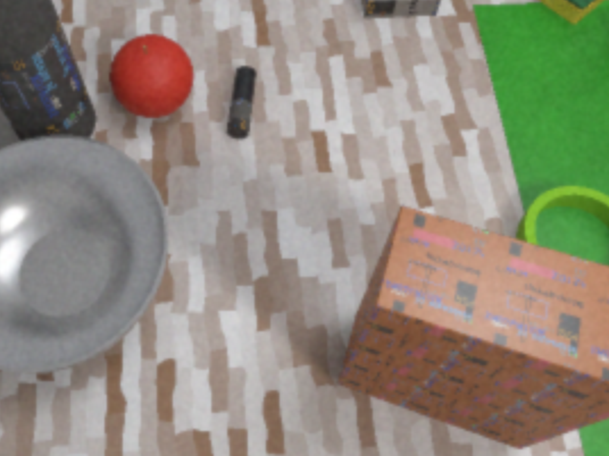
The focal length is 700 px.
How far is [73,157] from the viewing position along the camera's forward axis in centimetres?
58.0

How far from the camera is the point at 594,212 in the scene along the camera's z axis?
0.635 meters

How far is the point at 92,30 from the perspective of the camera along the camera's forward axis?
687mm

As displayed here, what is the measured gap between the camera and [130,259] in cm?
58.7

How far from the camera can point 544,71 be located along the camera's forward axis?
695mm

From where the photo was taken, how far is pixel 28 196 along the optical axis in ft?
1.934

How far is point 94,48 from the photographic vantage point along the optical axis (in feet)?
2.225
